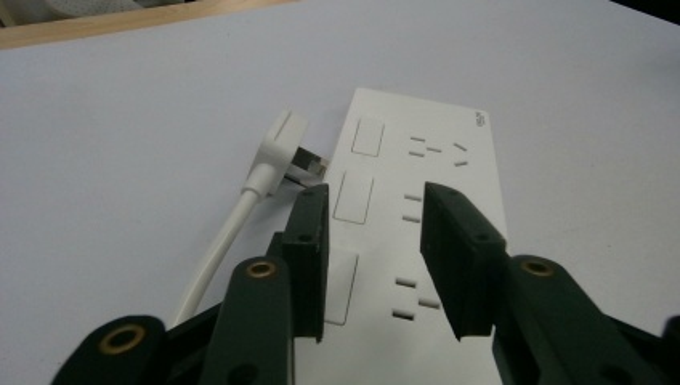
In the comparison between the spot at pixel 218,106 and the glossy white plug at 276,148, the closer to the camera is the glossy white plug at 276,148.
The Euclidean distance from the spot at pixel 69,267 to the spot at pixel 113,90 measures 6 inches.
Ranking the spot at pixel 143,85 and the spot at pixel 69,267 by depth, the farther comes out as the spot at pixel 143,85.
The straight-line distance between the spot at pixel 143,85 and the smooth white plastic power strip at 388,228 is 8 inches.
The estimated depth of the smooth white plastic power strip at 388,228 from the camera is 6 inches.
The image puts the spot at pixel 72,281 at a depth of 6 inches.
